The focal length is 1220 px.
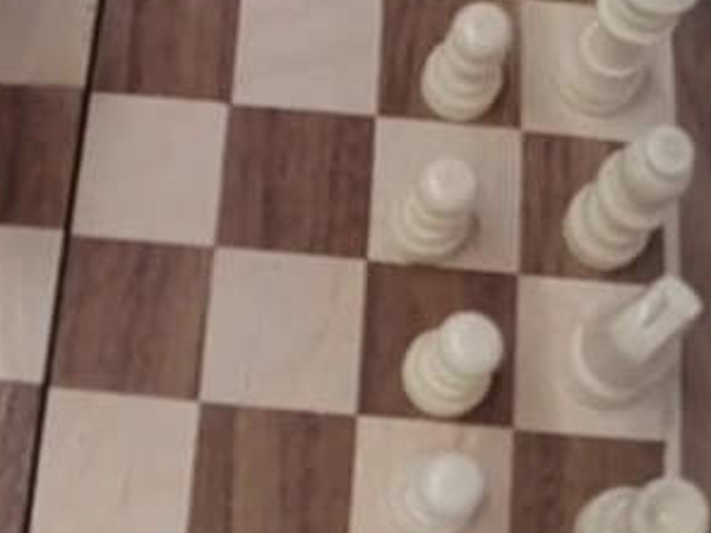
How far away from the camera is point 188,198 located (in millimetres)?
237

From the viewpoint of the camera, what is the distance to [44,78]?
24.2cm

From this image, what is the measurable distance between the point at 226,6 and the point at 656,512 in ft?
0.43

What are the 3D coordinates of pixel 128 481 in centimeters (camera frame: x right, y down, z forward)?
(-4.1, 4.0, 22.0)

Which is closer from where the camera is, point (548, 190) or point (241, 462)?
point (241, 462)

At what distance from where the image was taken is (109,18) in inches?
9.73

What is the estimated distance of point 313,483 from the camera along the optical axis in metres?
0.22

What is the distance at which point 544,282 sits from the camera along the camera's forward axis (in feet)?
0.79

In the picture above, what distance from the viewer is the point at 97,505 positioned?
218mm

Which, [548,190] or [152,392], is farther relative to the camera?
[548,190]

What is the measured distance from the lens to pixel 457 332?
0.21 metres

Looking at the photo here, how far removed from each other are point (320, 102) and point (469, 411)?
6.8 cm

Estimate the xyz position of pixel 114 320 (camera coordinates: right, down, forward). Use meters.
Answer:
(-0.046, 0.010, 0.229)

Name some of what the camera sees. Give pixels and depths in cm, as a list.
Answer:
- board (169, 162): 23.9 cm

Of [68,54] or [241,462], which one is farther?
[68,54]

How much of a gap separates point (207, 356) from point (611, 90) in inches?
3.77

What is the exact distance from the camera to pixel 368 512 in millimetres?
223
